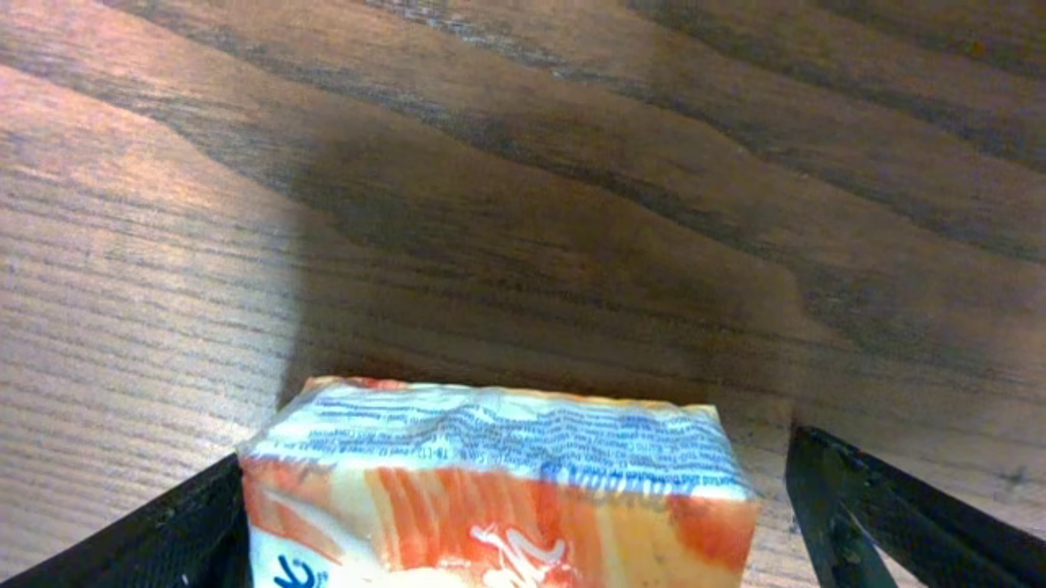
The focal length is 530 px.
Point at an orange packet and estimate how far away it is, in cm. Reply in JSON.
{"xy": [489, 433], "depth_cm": 7.8}
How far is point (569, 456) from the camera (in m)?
0.074
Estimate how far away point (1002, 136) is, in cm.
8.1
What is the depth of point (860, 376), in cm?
9.2
